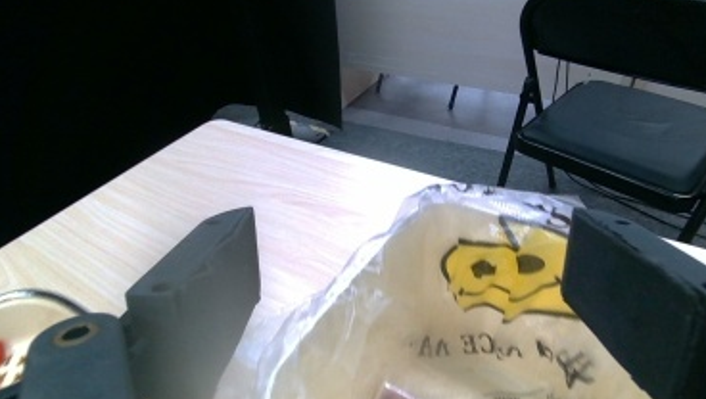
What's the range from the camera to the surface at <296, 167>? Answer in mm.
576 mm.
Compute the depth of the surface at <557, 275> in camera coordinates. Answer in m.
I'd estimate 0.246 m.
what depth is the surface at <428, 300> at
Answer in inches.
12.0 in or so.
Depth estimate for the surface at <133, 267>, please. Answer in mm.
Roughly 449 mm.
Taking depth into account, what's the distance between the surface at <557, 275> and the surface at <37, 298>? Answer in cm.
My estimate is 31.6 cm.
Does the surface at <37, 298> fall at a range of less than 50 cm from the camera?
yes
